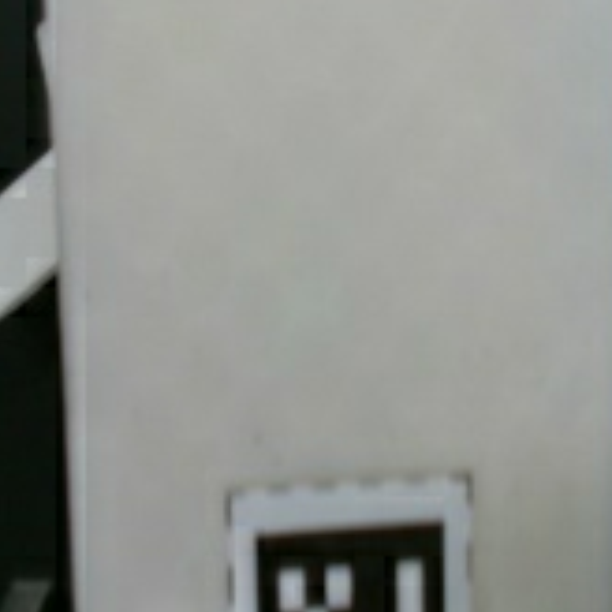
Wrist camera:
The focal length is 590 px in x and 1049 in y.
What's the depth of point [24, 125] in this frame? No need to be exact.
~23 centimetres.

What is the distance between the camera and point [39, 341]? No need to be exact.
~24 centimetres.

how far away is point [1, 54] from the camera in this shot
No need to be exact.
~23 centimetres.

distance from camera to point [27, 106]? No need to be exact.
~23 centimetres.

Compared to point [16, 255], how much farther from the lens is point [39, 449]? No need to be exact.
~4 centimetres.

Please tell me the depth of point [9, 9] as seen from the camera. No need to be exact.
~23 centimetres.

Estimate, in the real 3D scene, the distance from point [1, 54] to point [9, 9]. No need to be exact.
~1 centimetre.

